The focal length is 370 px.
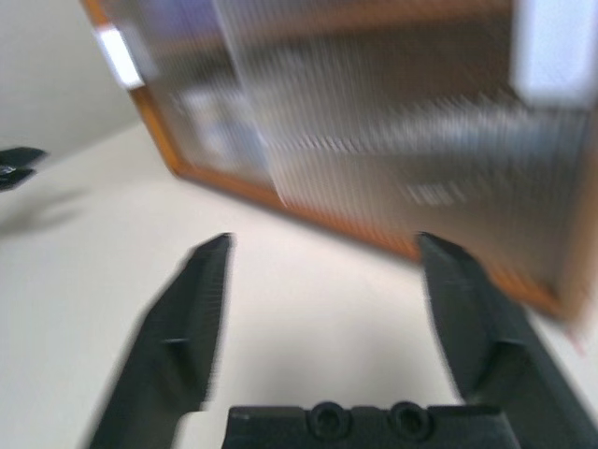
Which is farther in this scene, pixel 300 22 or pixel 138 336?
pixel 300 22

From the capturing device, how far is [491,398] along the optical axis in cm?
7.4

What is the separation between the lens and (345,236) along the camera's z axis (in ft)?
0.952

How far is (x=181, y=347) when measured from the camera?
0.227 ft

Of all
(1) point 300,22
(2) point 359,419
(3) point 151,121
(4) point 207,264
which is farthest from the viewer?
(3) point 151,121

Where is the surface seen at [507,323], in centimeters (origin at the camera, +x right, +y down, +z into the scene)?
(4.1, 1.9, 7.0)

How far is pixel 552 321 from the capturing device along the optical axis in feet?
0.629

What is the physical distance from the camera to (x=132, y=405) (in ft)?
0.200

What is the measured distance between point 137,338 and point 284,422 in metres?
0.031

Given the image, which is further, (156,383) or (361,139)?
(361,139)

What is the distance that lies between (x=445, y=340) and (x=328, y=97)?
0.180 meters

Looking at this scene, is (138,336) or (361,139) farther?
(361,139)

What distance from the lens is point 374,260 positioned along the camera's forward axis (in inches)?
10.30

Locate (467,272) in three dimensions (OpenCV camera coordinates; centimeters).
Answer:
(3.9, 1.1, 8.2)

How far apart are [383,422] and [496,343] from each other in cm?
2.6

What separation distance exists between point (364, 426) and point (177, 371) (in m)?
0.037

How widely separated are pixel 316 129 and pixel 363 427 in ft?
0.712

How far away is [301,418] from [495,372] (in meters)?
0.040

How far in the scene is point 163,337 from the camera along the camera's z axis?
6.9cm

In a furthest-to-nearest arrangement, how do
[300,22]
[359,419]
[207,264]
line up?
1. [300,22]
2. [207,264]
3. [359,419]

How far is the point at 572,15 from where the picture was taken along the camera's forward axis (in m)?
0.123

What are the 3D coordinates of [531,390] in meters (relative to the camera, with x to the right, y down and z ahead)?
(0.043, 0.030, 0.066)

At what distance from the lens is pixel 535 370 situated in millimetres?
65
